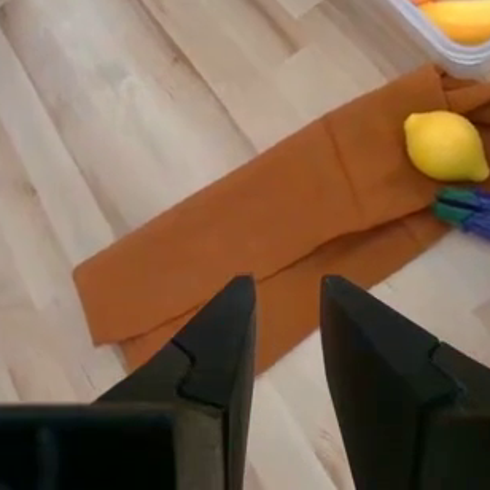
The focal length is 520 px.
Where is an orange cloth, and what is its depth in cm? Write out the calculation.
Location: (318, 212)
Edges: (300, 131), (388, 274)
Apparent size = sqrt((388 - 300)^2 + (274 - 131)^2) = 168 px
Physical size ≈ 12.6 cm
Distance from the camera = focal length * physical size / apparent size = 520 * 12.6 / 168 = 39.0 cm
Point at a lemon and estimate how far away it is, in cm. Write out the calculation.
Location: (443, 134)
Edges: (408, 146), (482, 146)
Apparent size = 482 - 408 = 74 px
Physical size ≈ 4.7 cm
Distance from the camera = focal length * physical size / apparent size = 520 * 4.7 / 74 = 33.0 cm
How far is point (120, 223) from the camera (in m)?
0.436
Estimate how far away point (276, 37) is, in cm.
44.5
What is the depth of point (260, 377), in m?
0.362
